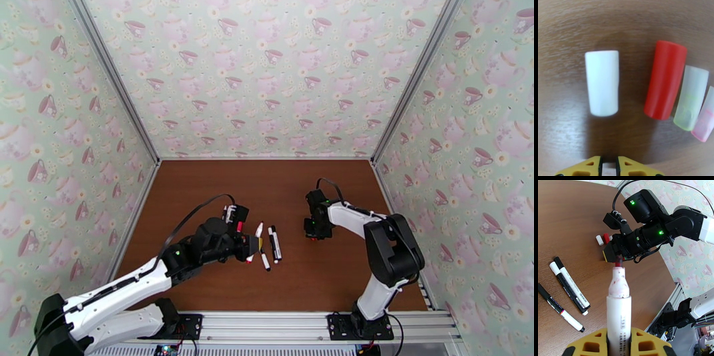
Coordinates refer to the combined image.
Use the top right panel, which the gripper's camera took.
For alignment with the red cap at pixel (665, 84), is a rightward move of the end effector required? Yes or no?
yes

